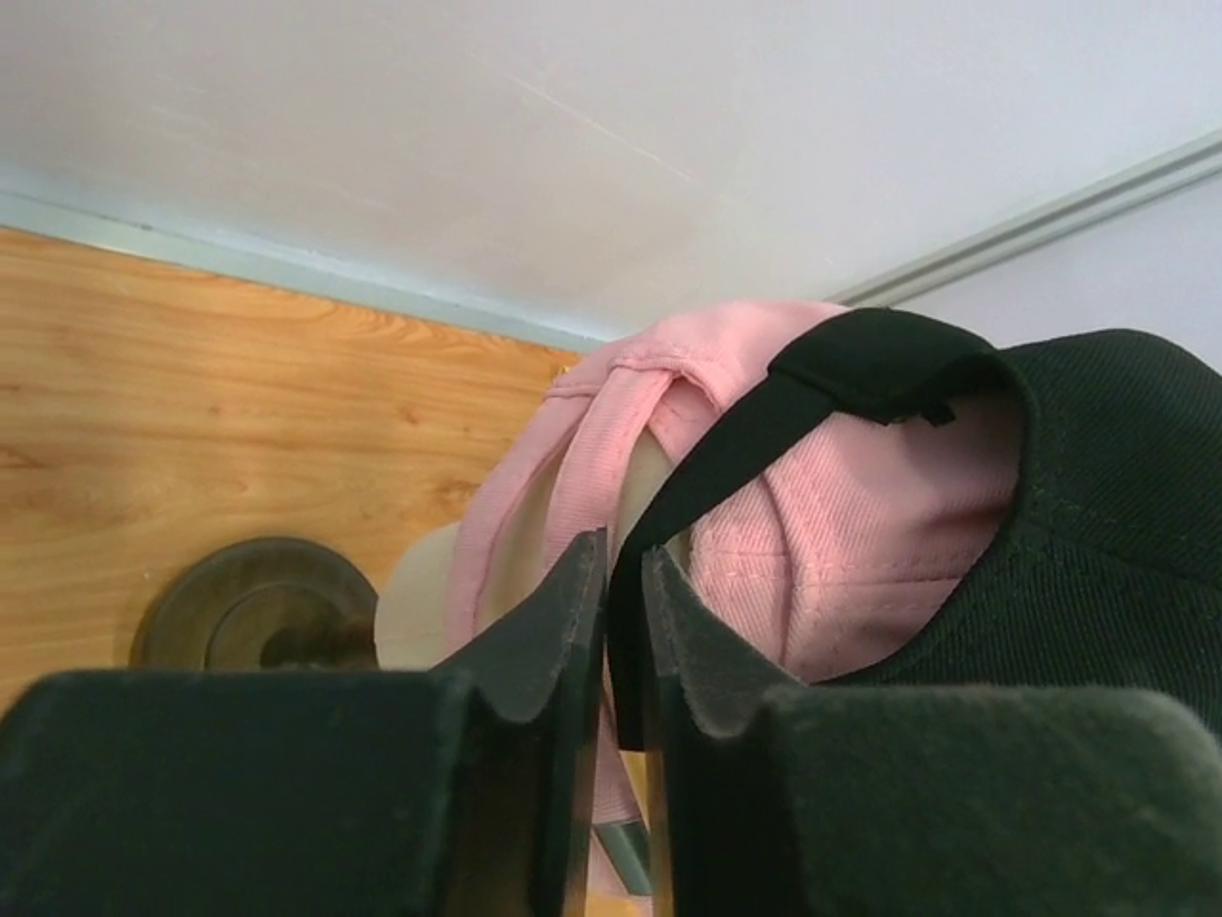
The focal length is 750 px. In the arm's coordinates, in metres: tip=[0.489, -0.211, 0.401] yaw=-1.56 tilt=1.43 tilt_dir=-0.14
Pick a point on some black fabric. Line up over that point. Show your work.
Black fabric: pixel (1096, 583)
Spot straight below the gripper: (619, 557)
Offset right in the picture ≈ 0.033 m
Offset up in the picture ≈ -0.013 m
Picture right, in the arm's axes = (cos(yaw), sin(yaw)) = (cos(-1.56), sin(-1.56)) = (0.011, -1.000)
Picture up, in the arm's axes = (-sin(yaw), cos(yaw)) = (1.000, 0.011)
Move = offset right * picture right + offset up * picture up = 0.033 * (0.011, -1.000) + (-0.013) * (1.000, 0.011) = (-0.013, -0.033) m
Target = tip + move = (0.489, -0.211) + (-0.013, -0.033) = (0.476, -0.244) m
Length of the move = sqrt((-0.013)^2 + (-0.033)^2) = 0.035 m
Lined up before moving (within 0.02 m)? 0.035 >= 0.02, so no
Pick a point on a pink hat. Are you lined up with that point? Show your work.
Pink hat: pixel (837, 553)
Spot straight below the gripper: (619, 557)
Offset right in the picture ≈ 0.019 m
Offset up in the picture ≈ -0.002 m
Picture right, in the arm's axes = (cos(yaw), sin(yaw)) = (cos(-1.56), sin(-1.56)) = (0.011, -1.000)
Picture up, in the arm's axes = (-sin(yaw), cos(yaw)) = (1.000, 0.011)
Move = offset right * picture right + offset up * picture up = 0.019 * (0.011, -1.000) + (-0.002) * (1.000, 0.011) = (-0.002, -0.019) m
Target = tip + move = (0.489, -0.211) + (-0.002, -0.019) = (0.487, -0.230) m
Length of the move = sqrt((-0.002)^2 + (-0.019)^2) = 0.019 m
Lined up (within 0.02 m)? 0.019 < 0.02, so yes
